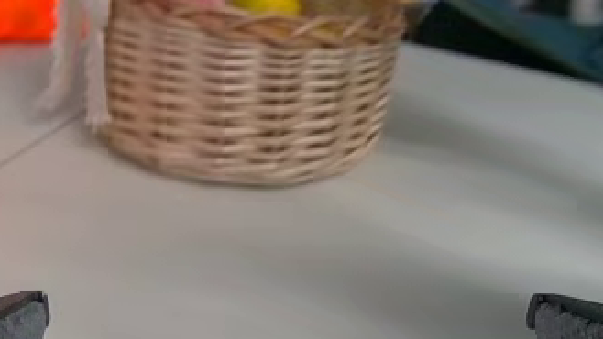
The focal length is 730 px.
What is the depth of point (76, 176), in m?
0.411
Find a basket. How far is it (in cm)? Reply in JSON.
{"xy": [211, 94], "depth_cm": 39.4}
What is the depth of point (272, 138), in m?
0.407
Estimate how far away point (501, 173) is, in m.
0.480
